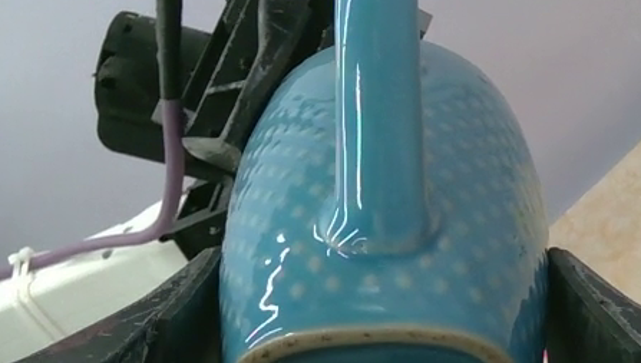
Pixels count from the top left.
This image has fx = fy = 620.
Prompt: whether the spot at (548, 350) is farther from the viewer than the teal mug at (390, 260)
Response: yes

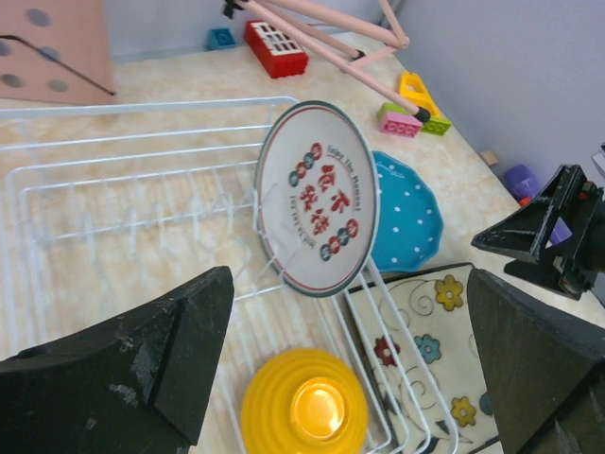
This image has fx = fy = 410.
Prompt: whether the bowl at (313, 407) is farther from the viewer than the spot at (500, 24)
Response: no

